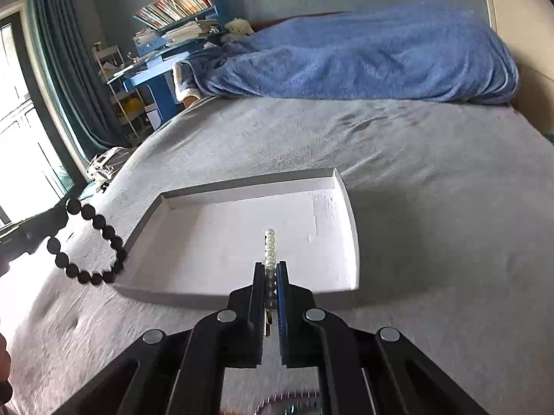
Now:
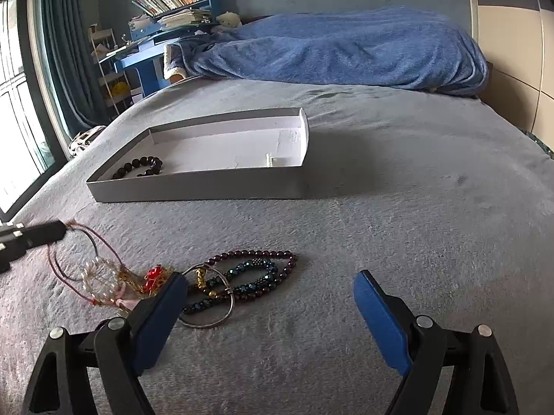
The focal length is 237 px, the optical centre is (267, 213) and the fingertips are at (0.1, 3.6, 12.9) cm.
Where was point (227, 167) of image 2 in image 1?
[263, 264]
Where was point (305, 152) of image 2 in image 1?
[358, 265]
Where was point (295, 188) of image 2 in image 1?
[346, 304]
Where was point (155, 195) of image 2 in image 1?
[190, 307]
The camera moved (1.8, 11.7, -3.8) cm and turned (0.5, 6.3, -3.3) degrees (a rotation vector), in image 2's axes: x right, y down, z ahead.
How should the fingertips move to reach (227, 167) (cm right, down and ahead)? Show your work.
Match in image 1: (263, 264)
Lens distortion: small
Corrected for the turn = (263, 264) rotated by (-0.5, -6.3, 3.3) degrees = (234, 266)
Shift in y = 266 - 167 = 99 px
Pixels from centre = 266 - 213 = 53 px
Depth = (focal length * move down - pixels from centre * move ahead) / shift = (237 * 11.7 - 53 * (-3.8)) / 99 = (2772.9 - (-201.4)) / 99 = 2974.3 / 99 = 30.0 cm
Right of the camera ~ -5.2 cm
Down from the camera ~ -5.9 cm
Offset = (right, down, depth) - fingertips = (-5.2, -5.9, 30.0) - (0.1, 3.6, 12.9) = (-5.3, -9.5, 17.1) cm
Would the fingertips close on that exact spot? no
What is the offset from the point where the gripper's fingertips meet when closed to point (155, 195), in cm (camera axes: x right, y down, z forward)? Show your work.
Match in image 1: (190, 307)
Lens distortion: too large to triangulate
Estimated depth ~ 25.2 cm
Right of the camera ~ -13.0 cm
Down from the camera ~ -2.1 cm
Offset = (right, down, depth) - fingertips = (-13.0, -2.1, 25.2) - (0.1, 3.6, 12.9) = (-13.1, -5.7, 12.3) cm
Would the fingertips close on that exact spot? no
